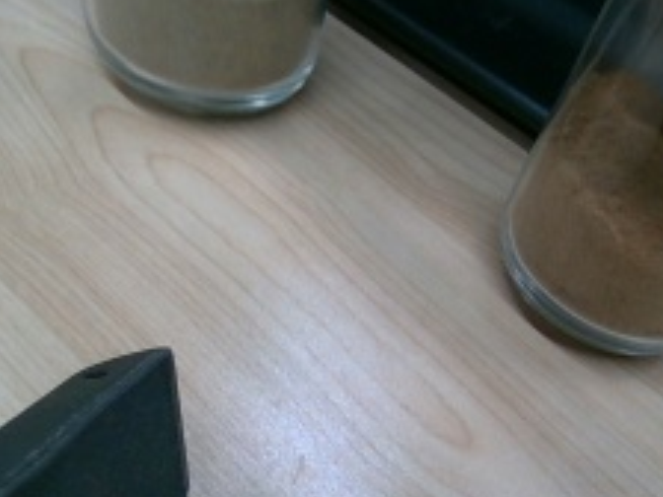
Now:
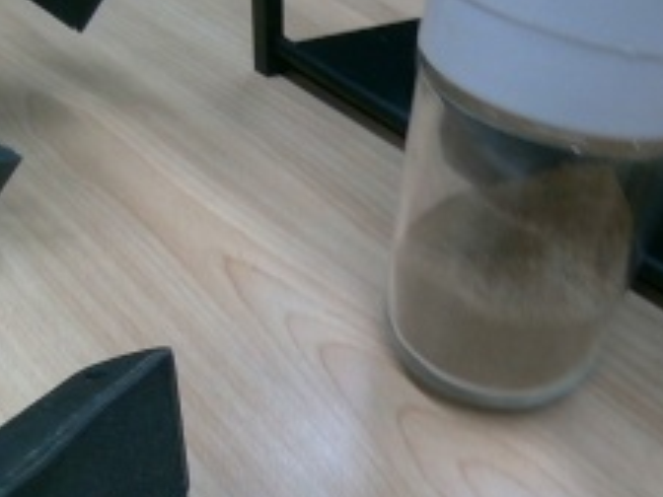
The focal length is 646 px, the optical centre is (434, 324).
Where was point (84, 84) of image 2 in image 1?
out of view
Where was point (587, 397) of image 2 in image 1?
[305, 124]
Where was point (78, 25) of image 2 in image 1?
out of view
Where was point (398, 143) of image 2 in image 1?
out of view
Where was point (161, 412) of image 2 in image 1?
on the gripper
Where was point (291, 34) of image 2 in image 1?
out of view
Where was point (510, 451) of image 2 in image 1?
[206, 151]
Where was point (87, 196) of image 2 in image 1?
out of view
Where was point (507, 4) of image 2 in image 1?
out of view
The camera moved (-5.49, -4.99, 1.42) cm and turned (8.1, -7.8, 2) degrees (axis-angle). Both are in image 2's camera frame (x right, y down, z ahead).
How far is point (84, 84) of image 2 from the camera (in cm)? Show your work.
Match in image 1: out of view, so can't triangulate
Estimated depth ≈ 26.2 cm
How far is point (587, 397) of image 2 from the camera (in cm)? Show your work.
Match in image 1: (305, 124)
Lens distortion: small
With the camera's turn undone = (305, 124) rotated by (-8.1, 7.8, -2) degrees = (392, 226)
Shift in x = 392 - 587 = -195 px
Pixels from centre = 392 - 434 = -42 px
Depth = (focal length × move right - pixels from centre × move ahead) / shift = (646 × (-5.49) - (-42) × 1.42) / (-195) = (-3546.54 - (-59.64)) / (-195) = -3486.9 / (-195) = 17.9 cm
